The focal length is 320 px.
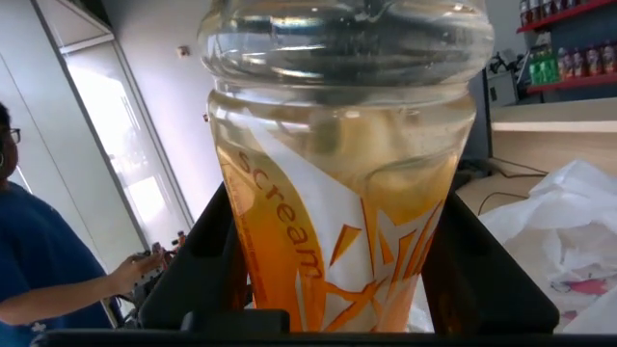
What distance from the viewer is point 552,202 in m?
0.450

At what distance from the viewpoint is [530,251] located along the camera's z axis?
1.519 ft

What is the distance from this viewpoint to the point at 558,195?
1.438ft

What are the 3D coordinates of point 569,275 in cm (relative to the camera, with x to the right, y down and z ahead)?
(33.8, 12.9, 40.8)

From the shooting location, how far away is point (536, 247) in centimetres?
46.3

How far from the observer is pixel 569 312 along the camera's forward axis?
1.181 ft

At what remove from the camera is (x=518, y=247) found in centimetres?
47.7

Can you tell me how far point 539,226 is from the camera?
0.470 metres

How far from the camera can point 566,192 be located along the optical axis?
425 mm

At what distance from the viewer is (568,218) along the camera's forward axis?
453 mm

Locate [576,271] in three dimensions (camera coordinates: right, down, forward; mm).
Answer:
(348, 125, 409)
